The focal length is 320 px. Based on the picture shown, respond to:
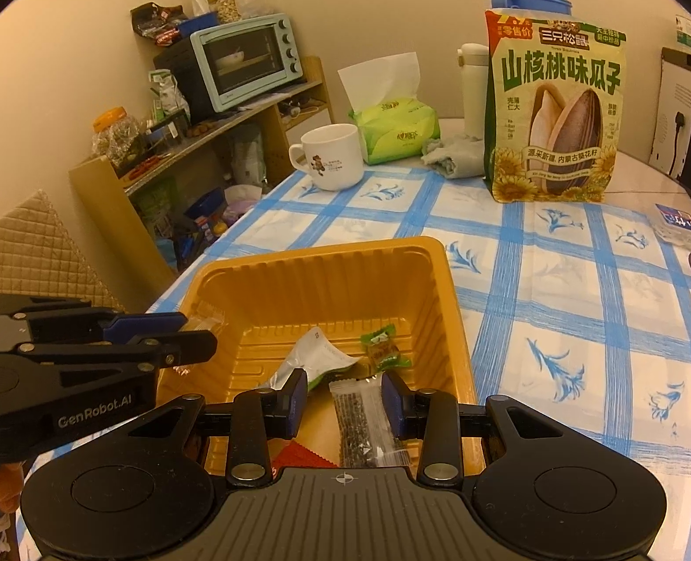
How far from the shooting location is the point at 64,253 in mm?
644

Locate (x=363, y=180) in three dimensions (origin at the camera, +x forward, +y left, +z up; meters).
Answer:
(0.483, -0.027, 0.151)

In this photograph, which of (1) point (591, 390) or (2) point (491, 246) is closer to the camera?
(1) point (591, 390)

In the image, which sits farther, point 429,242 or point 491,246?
point 491,246

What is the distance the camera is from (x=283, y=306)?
0.953ft

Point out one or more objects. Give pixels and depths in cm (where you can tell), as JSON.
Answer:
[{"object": "tall sunflower seed bag", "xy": [556, 113], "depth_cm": 28.7}, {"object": "long clear bar packet", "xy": [367, 416]}, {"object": "green-wrapped candy", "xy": [382, 348], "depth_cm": 24.6}, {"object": "blue-checked cloth", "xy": [565, 275], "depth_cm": 27.9}, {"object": "white foil sachet", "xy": [309, 359], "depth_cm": 24.0}]

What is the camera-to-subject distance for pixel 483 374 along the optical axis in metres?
0.228

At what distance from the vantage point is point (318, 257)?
26.4cm

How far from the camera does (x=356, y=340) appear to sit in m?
0.274

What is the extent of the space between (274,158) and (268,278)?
958mm

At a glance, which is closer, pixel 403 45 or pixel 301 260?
pixel 301 260

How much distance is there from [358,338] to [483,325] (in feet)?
0.353

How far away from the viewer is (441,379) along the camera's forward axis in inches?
7.31

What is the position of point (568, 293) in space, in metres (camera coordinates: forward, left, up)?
(0.263, -0.213, -0.010)

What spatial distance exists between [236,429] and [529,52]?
0.391 m

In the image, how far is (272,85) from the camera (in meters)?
1.010

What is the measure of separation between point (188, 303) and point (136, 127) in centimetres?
85.8

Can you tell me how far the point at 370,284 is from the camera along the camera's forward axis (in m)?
0.271
